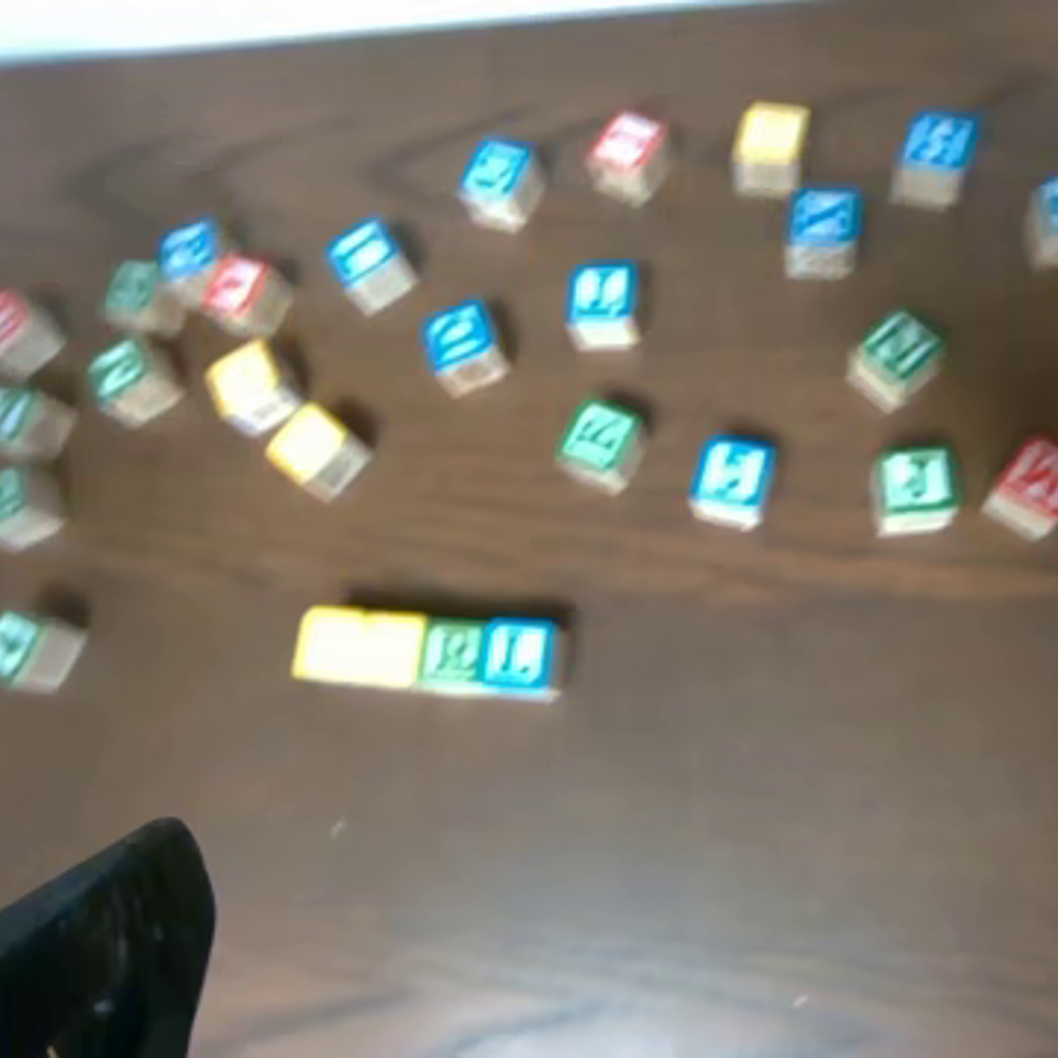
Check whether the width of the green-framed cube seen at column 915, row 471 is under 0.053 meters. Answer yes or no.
Yes
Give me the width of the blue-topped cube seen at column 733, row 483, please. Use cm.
3.3 centimeters
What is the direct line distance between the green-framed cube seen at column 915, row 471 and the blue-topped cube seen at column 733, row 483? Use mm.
81 millimeters
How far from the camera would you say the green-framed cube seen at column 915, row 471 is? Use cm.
42.1 centimeters
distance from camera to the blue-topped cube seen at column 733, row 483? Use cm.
43.3 centimeters
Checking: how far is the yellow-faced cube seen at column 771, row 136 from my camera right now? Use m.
0.482 meters
